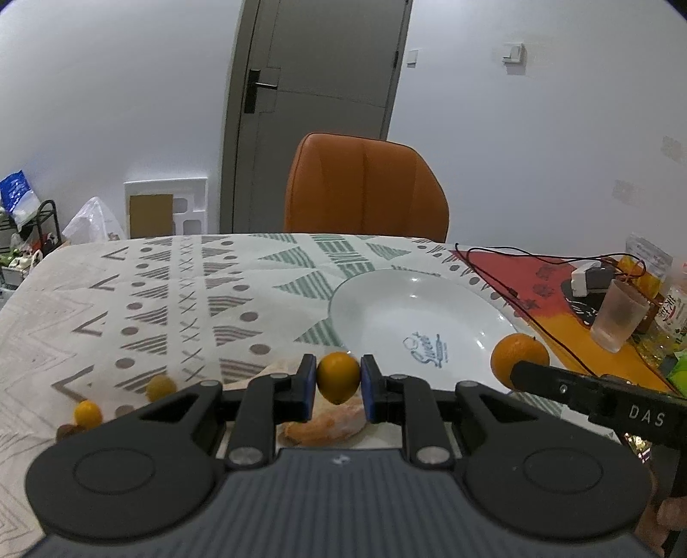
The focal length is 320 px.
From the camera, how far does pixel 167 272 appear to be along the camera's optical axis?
0.37 metres

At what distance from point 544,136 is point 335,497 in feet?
3.64

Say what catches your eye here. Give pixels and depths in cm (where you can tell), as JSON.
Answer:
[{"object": "red-and-yellow mat", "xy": [536, 283], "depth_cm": 55.4}, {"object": "frosted cup", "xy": [618, 318]}, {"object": "orange chair", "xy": [364, 189], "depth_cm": 82.0}, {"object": "patterned cloth", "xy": [172, 292], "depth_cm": 33.1}, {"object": "white plate", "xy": [386, 301], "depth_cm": 36.3}, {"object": "small yellow-orange kumquat", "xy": [337, 376], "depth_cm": 12.8}]

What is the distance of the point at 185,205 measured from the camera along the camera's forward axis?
1.50 meters

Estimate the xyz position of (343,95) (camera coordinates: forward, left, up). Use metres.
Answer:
(1.492, -0.015, 1.022)

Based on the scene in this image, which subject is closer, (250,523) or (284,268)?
(250,523)

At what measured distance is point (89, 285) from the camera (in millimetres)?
311

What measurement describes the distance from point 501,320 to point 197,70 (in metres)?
1.64

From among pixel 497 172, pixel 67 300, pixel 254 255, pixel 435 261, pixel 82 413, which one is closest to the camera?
pixel 82 413

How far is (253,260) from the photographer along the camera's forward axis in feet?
1.39

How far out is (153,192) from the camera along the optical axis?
1.39m

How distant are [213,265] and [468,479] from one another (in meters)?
0.40

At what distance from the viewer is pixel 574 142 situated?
684 millimetres

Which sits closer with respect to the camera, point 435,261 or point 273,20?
point 435,261

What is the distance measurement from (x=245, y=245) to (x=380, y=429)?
338 millimetres

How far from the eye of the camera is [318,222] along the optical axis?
715 millimetres

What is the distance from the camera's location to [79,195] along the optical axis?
1.23m

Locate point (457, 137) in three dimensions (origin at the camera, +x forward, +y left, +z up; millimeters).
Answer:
(1181, -492, 629)
